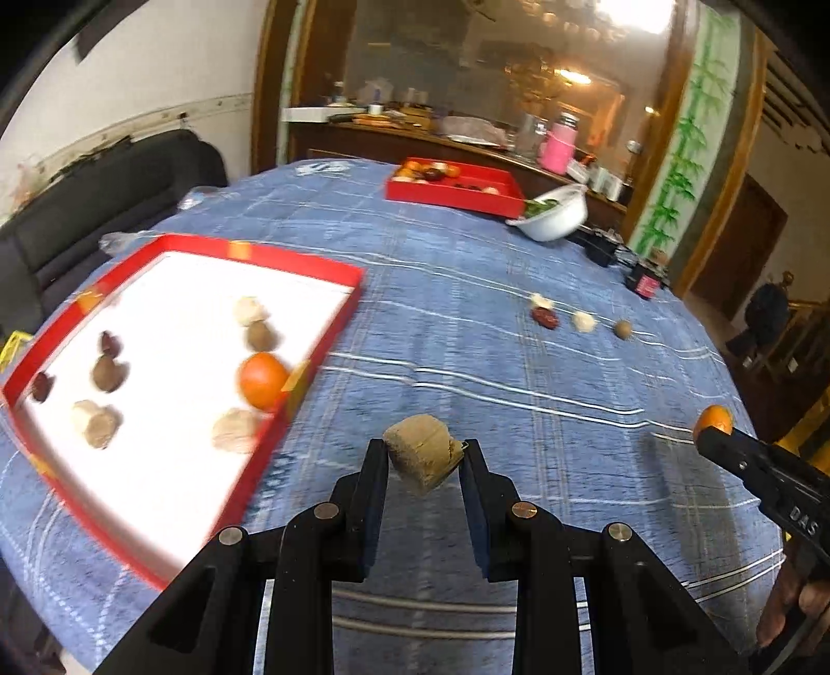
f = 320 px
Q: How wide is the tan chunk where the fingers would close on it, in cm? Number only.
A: 2.6
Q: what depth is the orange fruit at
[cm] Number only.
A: 15.9
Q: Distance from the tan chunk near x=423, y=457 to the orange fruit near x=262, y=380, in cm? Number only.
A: 10.4
